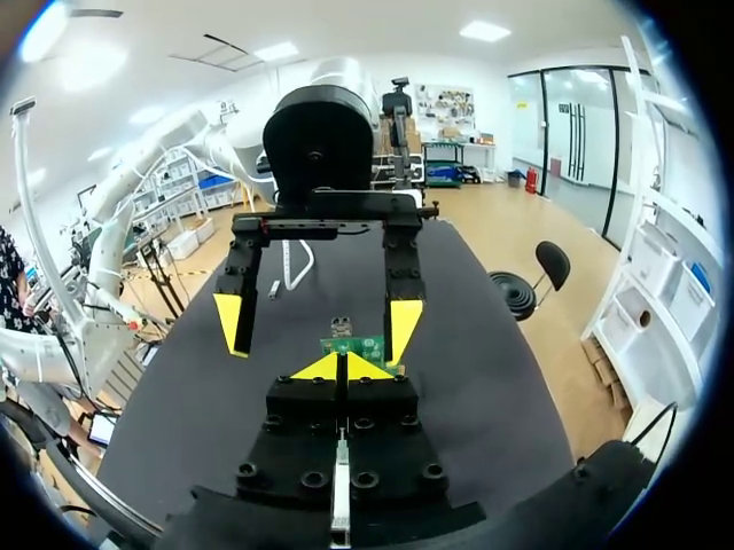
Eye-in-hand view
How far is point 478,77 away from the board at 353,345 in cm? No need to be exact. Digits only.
463
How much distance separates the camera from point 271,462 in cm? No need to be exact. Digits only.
5
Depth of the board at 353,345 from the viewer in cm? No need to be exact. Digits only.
19
